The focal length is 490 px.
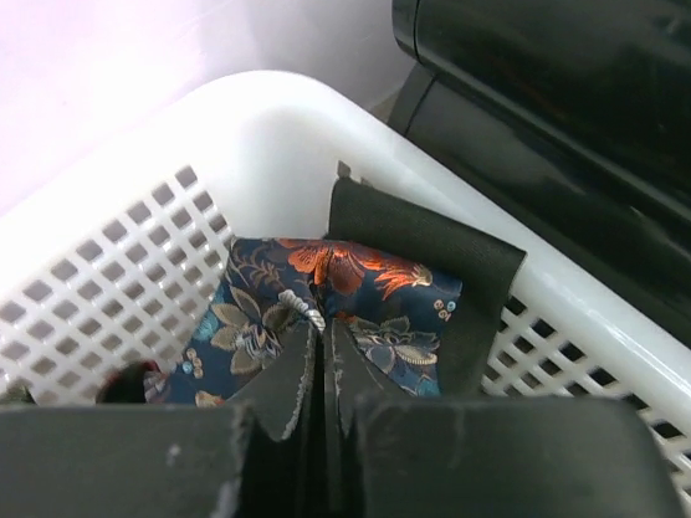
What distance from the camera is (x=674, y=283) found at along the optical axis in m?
0.123

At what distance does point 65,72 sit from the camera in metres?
0.145

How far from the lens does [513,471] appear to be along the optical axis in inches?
1.25

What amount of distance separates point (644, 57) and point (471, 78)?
0.038 m

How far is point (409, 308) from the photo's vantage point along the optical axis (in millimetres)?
133

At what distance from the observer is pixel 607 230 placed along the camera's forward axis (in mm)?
128

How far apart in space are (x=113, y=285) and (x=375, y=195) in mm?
100

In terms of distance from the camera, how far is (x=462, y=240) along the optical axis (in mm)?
135

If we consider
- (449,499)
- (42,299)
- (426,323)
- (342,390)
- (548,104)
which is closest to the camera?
(449,499)

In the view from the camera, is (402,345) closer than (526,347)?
Yes

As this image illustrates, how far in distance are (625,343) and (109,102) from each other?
172 mm

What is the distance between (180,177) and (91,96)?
37 mm

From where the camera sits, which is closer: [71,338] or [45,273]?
[45,273]

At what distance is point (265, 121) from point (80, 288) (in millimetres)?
86

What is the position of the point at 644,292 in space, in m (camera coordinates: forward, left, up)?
(0.130, -0.079, -0.009)

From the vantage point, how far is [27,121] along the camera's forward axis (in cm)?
14.5

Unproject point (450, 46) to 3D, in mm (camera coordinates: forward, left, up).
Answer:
(119, -25, 52)

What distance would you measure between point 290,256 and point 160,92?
8.3cm

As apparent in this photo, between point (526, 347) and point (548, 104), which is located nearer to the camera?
point (548, 104)

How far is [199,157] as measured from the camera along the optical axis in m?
0.165

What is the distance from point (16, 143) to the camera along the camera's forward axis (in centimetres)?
14.7

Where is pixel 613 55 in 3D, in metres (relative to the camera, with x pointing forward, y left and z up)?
(0.098, -0.053, 0.041)

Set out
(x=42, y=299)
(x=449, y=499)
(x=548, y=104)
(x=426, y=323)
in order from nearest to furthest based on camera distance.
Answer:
1. (x=449, y=499)
2. (x=548, y=104)
3. (x=426, y=323)
4. (x=42, y=299)
